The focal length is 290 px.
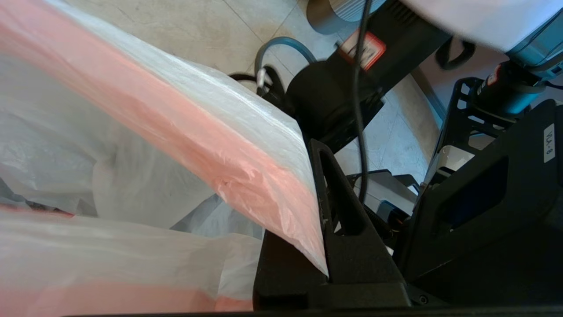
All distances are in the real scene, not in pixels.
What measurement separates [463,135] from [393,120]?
639 mm

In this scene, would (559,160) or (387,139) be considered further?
(387,139)

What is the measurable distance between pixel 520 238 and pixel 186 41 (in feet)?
2.293

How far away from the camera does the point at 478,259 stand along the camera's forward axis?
0.274m

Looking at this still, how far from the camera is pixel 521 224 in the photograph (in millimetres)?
223

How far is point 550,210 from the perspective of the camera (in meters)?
0.206

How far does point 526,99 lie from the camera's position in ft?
1.603

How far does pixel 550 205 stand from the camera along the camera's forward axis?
8.12 inches

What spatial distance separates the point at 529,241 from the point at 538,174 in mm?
55

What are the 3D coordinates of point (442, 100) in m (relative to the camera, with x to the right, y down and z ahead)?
(0.755, -0.289, 1.322)

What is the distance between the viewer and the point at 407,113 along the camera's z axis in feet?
3.945

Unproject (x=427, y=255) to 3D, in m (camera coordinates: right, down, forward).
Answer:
(0.189, 0.119, 0.365)

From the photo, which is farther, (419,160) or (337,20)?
(419,160)

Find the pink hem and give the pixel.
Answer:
[246,171]

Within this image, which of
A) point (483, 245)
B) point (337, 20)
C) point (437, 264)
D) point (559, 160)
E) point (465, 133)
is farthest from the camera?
point (337, 20)

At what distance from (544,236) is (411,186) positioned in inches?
22.28

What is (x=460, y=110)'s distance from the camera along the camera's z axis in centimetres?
54.9

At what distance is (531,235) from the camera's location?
0.220 m
